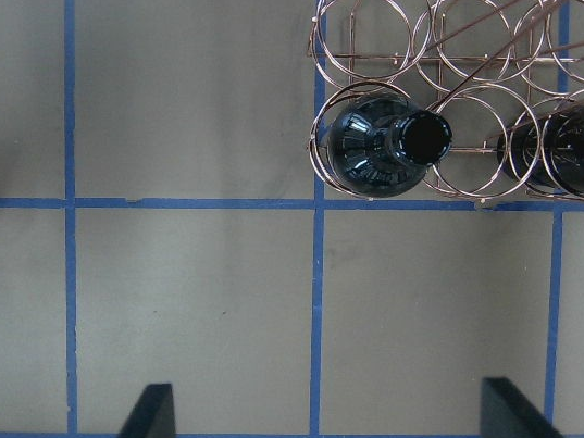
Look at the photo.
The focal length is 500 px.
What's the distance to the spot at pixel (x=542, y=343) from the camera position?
51.2 cm.
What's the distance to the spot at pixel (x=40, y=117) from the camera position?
48.6 cm.
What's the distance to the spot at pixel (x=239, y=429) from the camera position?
51.7 cm.
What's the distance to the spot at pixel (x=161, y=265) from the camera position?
50.0 cm.
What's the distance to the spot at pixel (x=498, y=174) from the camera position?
45.1 cm.
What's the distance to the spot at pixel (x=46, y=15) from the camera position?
47.6 cm.
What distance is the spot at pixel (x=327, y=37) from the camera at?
48.2 cm.
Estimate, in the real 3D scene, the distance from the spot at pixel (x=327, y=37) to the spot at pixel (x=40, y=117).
29.0 cm.
